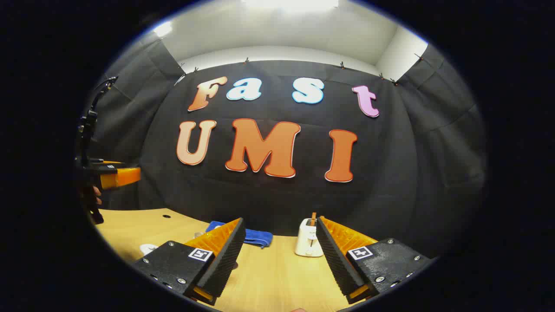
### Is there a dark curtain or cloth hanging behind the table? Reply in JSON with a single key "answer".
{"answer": "yes"}

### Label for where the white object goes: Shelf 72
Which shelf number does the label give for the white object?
Shelf 72

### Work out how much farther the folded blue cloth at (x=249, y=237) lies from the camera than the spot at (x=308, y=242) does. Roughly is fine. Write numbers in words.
One hundred four millimetres.

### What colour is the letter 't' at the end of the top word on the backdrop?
The letter 't' is pinkish purple.

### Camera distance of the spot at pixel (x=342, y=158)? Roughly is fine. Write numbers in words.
Five hundred eighty-three millimetres.

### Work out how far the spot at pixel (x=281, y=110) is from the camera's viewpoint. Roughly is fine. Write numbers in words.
Six hundred fifty millimetres.

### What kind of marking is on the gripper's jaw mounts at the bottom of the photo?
Black-and-white square tags

